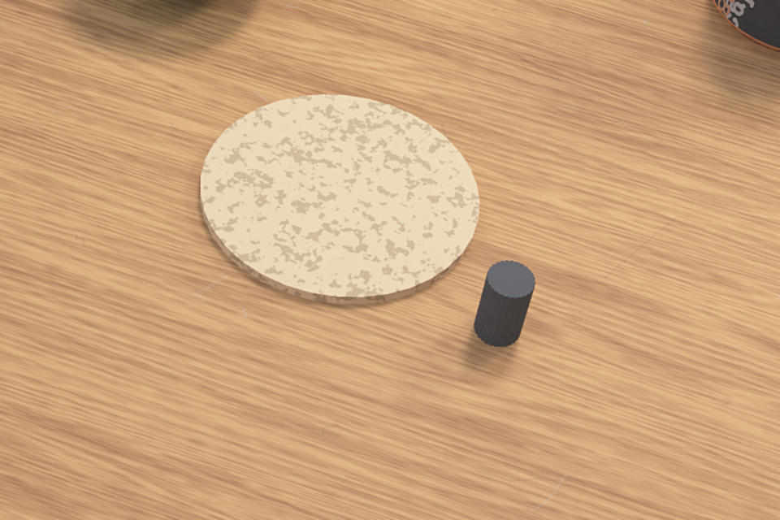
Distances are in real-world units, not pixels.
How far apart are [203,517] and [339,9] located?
0.839ft

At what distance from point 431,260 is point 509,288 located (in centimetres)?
4.5

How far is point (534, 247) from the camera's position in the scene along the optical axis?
53.2 centimetres

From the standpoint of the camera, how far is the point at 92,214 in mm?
516

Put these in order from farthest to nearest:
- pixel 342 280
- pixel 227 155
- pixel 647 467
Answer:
pixel 227 155 > pixel 342 280 > pixel 647 467

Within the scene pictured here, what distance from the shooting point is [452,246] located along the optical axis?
20.54 inches

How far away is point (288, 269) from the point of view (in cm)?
50.5

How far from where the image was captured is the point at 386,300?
1.658 feet

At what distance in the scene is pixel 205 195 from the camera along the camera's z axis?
524mm

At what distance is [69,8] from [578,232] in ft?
0.752

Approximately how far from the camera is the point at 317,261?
20.04 inches

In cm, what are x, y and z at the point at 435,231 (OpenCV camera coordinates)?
(1.7, -1.0, 52.5)

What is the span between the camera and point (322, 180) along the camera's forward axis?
1.758 feet

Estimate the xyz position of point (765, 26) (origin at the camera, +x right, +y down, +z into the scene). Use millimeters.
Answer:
(163, -101, 617)

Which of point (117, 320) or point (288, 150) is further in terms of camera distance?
point (288, 150)

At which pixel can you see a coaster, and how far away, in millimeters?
(339, 199), 530 millimeters

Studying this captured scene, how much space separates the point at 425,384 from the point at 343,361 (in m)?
0.029

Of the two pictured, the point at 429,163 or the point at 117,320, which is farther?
the point at 429,163
